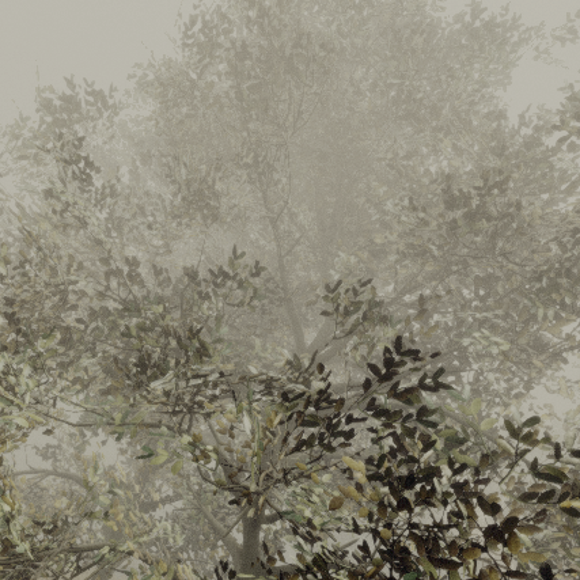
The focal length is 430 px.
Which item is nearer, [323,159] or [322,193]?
[323,159]

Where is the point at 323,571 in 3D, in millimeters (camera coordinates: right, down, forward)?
(252, 2112, 3085)

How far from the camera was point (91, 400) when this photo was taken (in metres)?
9.25

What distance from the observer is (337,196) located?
34.9 ft

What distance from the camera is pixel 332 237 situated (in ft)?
33.8

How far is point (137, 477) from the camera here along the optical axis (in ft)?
35.3

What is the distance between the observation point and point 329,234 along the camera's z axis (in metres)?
10.9

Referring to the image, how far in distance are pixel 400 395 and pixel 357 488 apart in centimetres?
145

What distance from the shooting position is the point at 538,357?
6.81 m

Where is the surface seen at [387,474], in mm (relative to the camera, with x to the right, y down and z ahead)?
(775, 1496, 3455)

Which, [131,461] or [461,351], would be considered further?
[131,461]

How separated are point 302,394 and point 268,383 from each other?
1096 millimetres

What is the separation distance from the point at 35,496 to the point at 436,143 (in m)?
13.5

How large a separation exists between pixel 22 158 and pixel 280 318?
6.84 m

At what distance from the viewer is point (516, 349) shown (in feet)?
23.2

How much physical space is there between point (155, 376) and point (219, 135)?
23.3 feet

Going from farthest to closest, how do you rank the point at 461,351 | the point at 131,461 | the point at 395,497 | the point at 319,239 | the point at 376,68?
the point at 131,461 > the point at 319,239 > the point at 376,68 > the point at 461,351 > the point at 395,497

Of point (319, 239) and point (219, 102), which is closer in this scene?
point (219, 102)

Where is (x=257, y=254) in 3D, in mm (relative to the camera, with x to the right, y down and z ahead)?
(-901, -869, 11440)

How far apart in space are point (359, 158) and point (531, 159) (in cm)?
347

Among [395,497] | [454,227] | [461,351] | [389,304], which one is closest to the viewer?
[395,497]

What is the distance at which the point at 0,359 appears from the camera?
359 centimetres

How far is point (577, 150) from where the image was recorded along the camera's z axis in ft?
26.7
